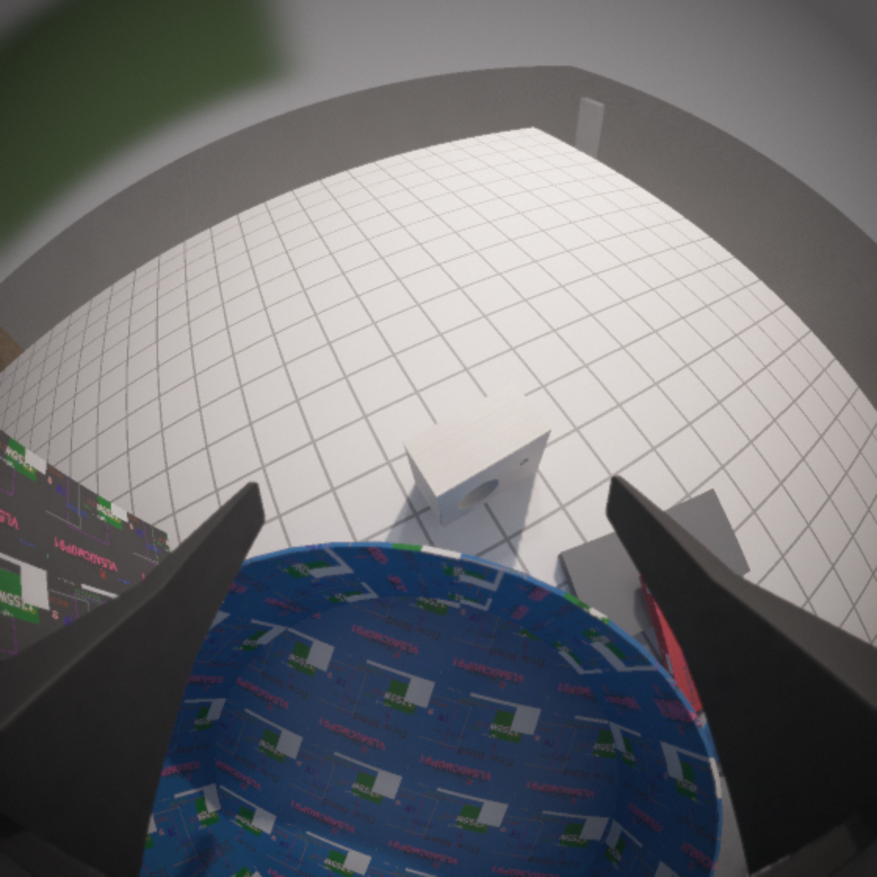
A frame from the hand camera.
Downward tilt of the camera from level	61 deg
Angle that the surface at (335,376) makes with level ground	0 deg
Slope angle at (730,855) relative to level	0 deg
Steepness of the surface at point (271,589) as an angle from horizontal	87 deg
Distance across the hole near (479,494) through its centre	2.7 centimetres
